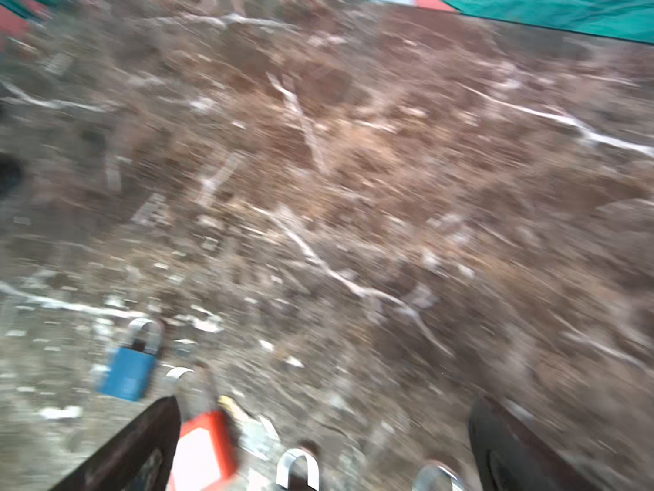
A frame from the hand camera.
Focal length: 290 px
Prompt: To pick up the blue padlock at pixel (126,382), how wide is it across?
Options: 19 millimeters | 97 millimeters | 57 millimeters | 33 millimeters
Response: 33 millimeters

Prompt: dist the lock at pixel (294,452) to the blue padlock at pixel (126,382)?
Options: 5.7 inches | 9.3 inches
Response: 5.7 inches

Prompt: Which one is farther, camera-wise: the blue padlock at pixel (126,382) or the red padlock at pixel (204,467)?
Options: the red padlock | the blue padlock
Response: the blue padlock

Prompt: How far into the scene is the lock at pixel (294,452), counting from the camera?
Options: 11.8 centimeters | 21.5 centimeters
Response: 21.5 centimeters

